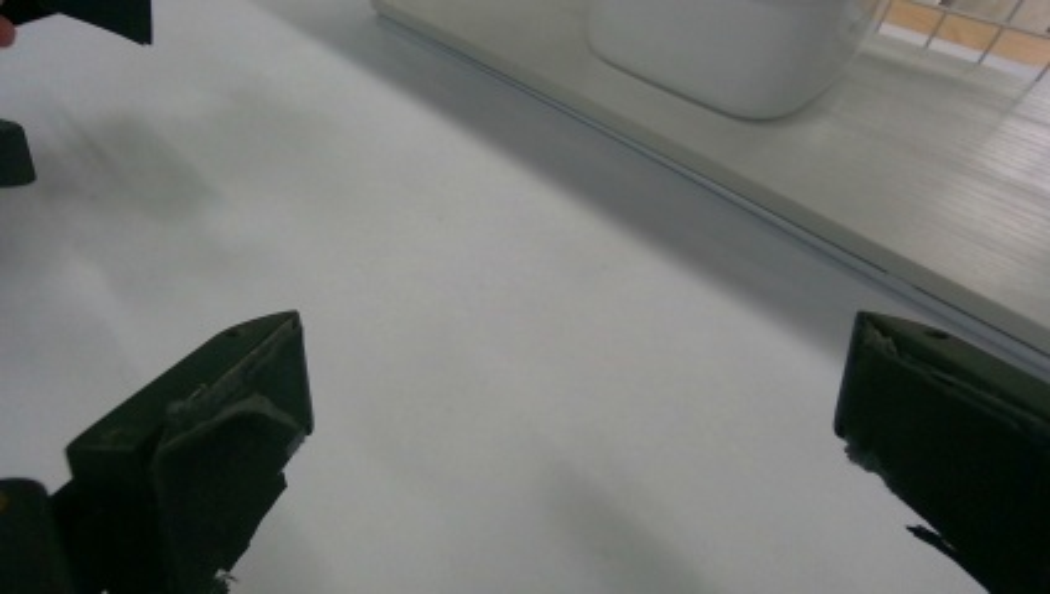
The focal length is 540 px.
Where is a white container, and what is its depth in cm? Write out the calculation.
Position in the image: (746, 55)
Edges: (607, 59), (848, 59)
Apparent span = 848 - 607 = 241 px
Real span ≈ 10.6 cm
Distance from the camera = focal length · real span / apparent span = 540 · 10.6 / 241 = 23.8 cm
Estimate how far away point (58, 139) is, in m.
0.280
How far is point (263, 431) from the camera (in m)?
0.073
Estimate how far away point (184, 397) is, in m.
0.063
